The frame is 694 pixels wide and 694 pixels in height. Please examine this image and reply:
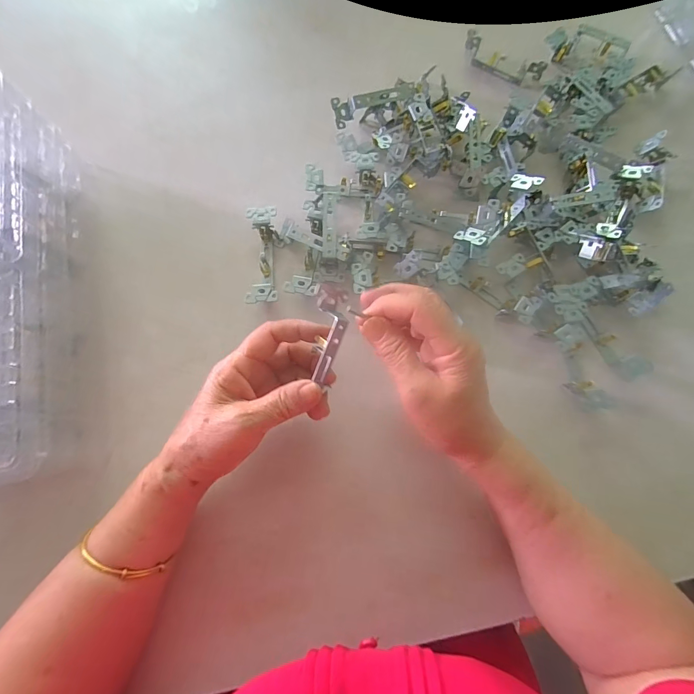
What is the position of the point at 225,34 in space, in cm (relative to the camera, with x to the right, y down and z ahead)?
(-15.7, -40.3, 47.3)

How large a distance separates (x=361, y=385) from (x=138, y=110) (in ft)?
1.408

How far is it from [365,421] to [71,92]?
533mm

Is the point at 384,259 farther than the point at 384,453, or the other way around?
the point at 384,259

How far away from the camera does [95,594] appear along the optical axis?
25.4 cm

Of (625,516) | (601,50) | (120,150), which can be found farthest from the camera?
(601,50)

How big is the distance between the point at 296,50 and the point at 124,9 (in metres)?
0.241

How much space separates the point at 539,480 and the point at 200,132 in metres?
0.503

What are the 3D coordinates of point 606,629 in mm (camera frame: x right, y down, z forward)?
(187, 204, 264)

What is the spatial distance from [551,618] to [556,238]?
34.6cm

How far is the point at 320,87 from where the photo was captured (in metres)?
0.444

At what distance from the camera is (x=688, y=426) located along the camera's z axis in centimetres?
36.0

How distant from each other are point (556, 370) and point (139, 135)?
1.764 ft

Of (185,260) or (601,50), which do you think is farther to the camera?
(601,50)

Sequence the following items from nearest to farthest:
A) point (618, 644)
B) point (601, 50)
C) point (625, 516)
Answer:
point (618, 644), point (625, 516), point (601, 50)

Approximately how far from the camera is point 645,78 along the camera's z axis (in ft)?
1.490

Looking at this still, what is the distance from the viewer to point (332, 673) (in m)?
0.220

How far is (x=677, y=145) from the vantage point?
0.441 metres

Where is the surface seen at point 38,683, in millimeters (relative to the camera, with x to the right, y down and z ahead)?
(-197, 215, 237)

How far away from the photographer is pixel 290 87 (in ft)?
1.457

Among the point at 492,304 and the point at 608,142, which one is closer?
the point at 492,304

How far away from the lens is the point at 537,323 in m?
0.370

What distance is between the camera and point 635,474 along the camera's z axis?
354 mm
